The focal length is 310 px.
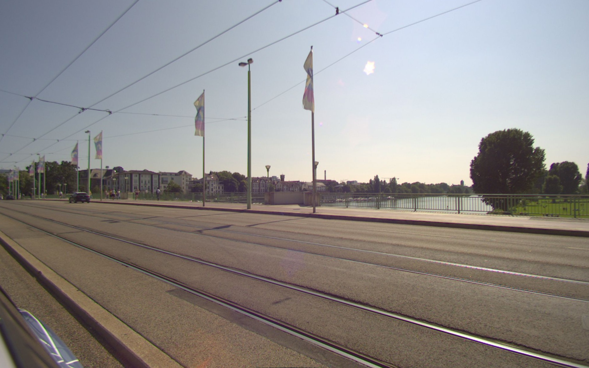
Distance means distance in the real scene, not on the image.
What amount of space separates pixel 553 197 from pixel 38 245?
66.3ft

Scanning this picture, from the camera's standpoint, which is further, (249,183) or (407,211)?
(249,183)

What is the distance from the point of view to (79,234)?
9.78 metres

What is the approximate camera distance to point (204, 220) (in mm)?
15007

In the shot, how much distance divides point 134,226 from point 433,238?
10946 millimetres

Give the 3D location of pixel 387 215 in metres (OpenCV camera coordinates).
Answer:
(5.15, 1.67, 16.13)

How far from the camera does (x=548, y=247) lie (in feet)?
25.7

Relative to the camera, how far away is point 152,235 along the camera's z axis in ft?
30.2

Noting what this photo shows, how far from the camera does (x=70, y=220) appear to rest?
14.5m

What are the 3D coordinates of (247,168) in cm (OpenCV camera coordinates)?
(-309, -104, 2238)

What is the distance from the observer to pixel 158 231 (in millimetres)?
10268

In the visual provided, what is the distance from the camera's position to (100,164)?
44.0 metres

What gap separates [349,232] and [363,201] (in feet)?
37.0

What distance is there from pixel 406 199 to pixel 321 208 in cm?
571

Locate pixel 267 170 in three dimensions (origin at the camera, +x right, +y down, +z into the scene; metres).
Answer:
(-1.99, -1.14, 27.66)

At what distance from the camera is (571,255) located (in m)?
6.85

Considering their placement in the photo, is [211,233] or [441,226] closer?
[211,233]

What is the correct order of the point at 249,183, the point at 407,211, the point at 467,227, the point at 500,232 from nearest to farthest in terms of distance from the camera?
the point at 500,232 → the point at 467,227 → the point at 407,211 → the point at 249,183

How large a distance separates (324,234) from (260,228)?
3.06m

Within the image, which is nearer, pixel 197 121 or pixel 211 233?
pixel 211 233

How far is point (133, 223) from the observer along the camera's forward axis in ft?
42.5

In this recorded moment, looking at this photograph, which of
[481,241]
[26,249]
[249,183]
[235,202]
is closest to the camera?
[26,249]

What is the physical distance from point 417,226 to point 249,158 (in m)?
13.2
